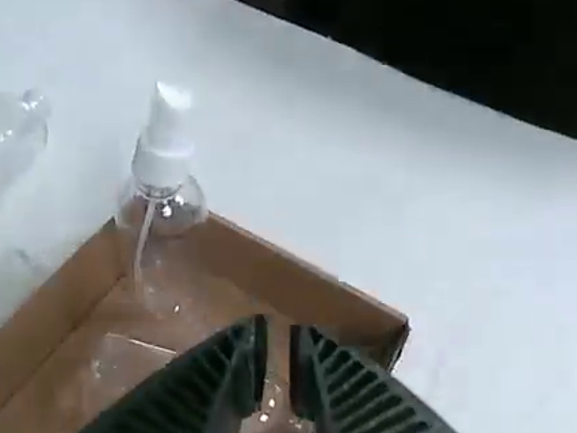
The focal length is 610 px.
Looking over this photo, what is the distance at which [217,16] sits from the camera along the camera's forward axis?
498 mm

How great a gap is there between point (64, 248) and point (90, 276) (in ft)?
0.148

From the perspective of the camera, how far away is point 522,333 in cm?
35.5

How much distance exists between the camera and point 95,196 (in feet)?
1.247

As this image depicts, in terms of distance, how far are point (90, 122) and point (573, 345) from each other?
33.7 cm

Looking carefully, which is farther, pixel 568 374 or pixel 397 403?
pixel 568 374

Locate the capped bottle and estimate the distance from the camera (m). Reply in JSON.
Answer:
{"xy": [161, 184], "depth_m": 0.255}

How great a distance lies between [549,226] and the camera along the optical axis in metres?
0.407

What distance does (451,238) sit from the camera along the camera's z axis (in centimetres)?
39.1

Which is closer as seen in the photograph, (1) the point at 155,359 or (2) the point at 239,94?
(1) the point at 155,359

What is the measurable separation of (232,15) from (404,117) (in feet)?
0.542

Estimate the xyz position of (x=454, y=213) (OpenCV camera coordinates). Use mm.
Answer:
(111, -2, 405)

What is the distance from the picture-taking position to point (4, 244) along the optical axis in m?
0.353

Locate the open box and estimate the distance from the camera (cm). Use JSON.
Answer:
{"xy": [295, 269], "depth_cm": 30.7}

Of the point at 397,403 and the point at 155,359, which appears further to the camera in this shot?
the point at 155,359

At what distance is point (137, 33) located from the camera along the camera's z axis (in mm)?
476

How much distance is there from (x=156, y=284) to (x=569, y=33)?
0.400m

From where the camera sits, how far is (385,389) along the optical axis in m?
0.110

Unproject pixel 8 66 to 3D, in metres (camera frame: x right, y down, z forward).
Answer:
(-0.195, -0.104, 0.439)
